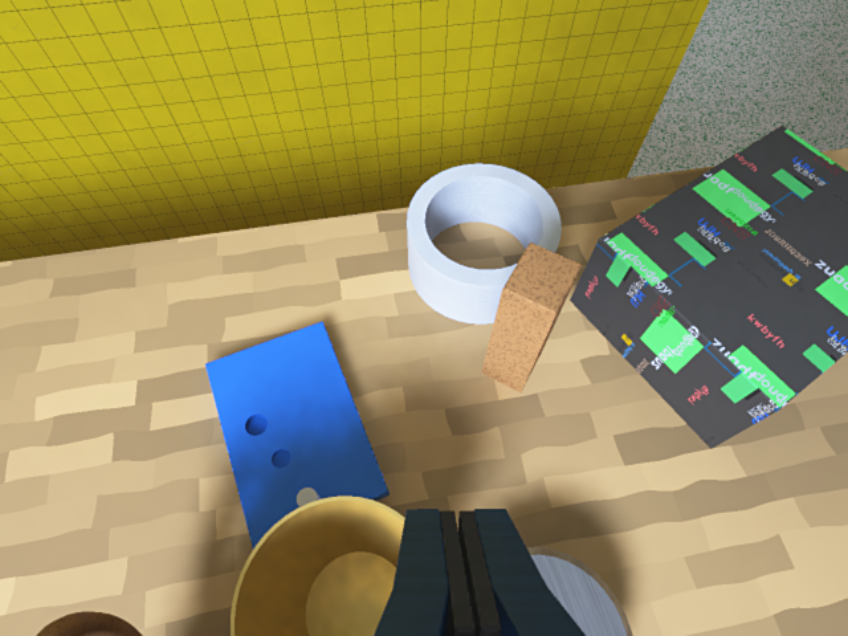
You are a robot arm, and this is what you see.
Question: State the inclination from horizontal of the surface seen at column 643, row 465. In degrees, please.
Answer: 0°

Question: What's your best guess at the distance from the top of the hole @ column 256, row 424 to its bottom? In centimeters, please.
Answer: 0.6 cm

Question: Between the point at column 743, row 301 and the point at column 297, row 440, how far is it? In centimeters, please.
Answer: 26.0 cm

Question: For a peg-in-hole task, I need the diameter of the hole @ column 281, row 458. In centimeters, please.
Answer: 1.1 cm

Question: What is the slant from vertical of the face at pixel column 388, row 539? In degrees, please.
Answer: 12°

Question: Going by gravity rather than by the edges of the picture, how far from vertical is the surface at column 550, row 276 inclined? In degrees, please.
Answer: 90°

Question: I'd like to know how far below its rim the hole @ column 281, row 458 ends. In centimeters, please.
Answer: 0.3 cm

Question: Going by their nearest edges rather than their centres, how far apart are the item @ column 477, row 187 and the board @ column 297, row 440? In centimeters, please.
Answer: 6.8 cm

